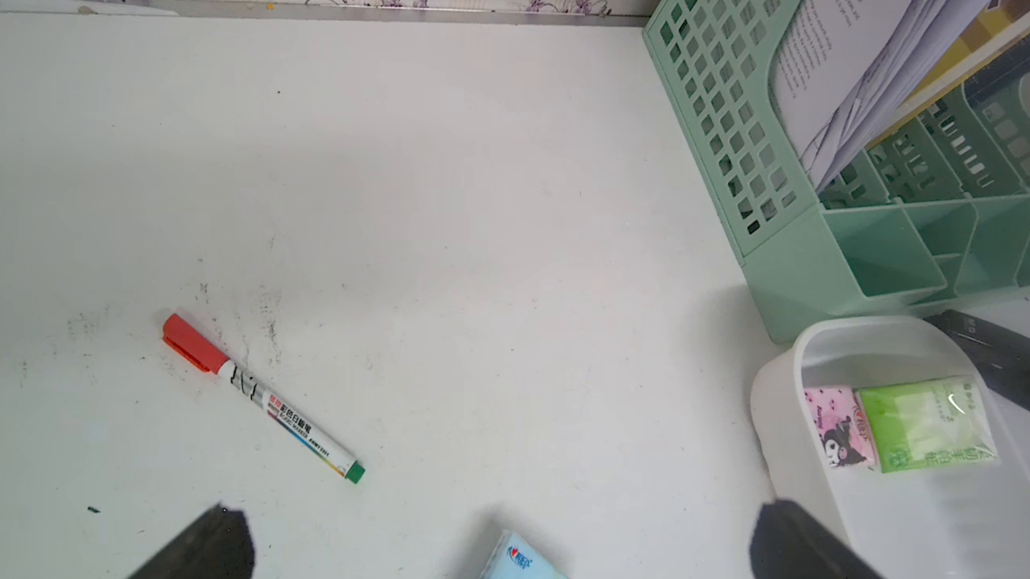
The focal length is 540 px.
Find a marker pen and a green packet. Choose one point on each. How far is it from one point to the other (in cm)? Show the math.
Marker pen: at (183, 337), depth ≈ 31.2 cm
Green packet: at (931, 429), depth ≈ 38.0 cm
Gap in the image plane ≈ 49.6 cm
Depth gap = 38.0 − 31.2 = 6.8 cm
Distance = √(gap in the image plane² + depth gap²) = √(49.6² + 6.8²) = 50.1 cm
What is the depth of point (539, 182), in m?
0.442
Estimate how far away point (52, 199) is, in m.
0.338
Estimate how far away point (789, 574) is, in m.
0.085
